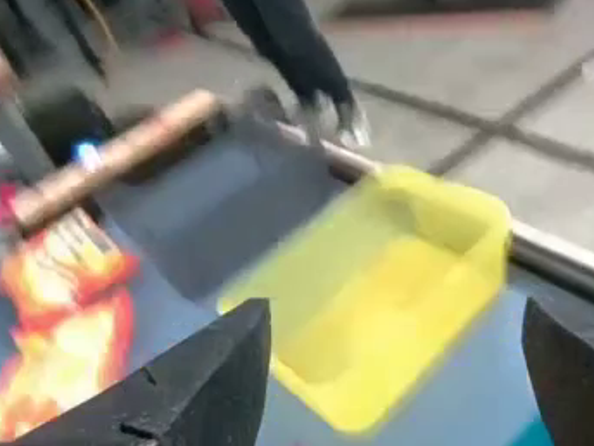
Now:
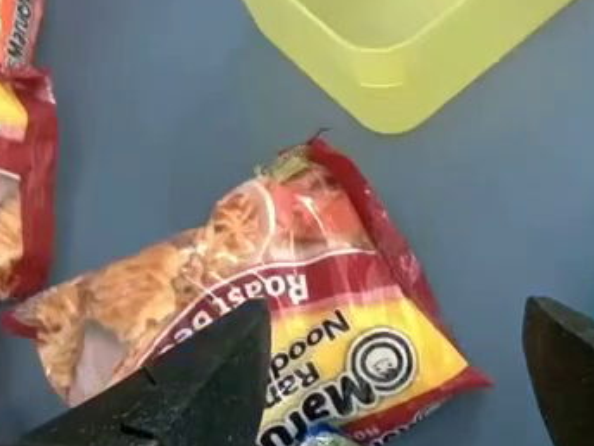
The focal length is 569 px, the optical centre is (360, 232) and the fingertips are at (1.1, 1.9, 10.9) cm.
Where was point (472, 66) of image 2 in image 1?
[404, 376]
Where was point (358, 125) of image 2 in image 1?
[330, 427]
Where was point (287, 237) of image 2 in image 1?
out of view
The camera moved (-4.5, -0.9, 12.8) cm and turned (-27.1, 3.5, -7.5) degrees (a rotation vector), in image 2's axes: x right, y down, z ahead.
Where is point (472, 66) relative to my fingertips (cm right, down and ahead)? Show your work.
Same point in image 1: (404, 376)
Lens distortion: small
Without the rotation = (404, 376) rotated by (27.1, -3.5, 7.5) degrees = (367, 105)
Parallax in x = 367 - 472 = -105 px
Pixels from centre = 367 - 360 = 7 px
Depth = (focal length * move right - pixels from centre * move ahead) / parallax = (569 * (-4.5) - 7 * 12.8) / (-105) = (-2560.5 - 89.6) / (-105) = -2650.1 / (-105) = 25.2 cm
Right of the camera = (x - centre x) * depth / focal length = (472 - 360) * 25.2 / 569 = 5.0 cm
Down from the camera = (y - centre y) * depth / focal length = (66 - 232) * 25.2 / 569 = -7.4 cm
Offset = (right, down, depth) - fingertips = (5.0, -7.4, 25.2) - (1.1, 1.9, 10.9) = (3.9, -9.3, 14.3) cm
Between the fingers? no
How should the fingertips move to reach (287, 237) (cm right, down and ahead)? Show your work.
Same point in image 1: out of view, so can't triangulate
Depth by eye ~ 19.6 cm
Right of the camera = (x - centre x) * depth / focal length = (287 - 360) * 19.6 / 569 = -2.5 cm
Down from the camera = (y - centre y) * depth / focal length = (237 - 232) * 19.6 / 569 = 0.2 cm
Offset = (right, down, depth) - fingertips = (-2.5, 0.2, 19.6) - (1.1, 1.9, 10.9) = (-3.6, -1.7, 8.7) cm
Between the fingers? no
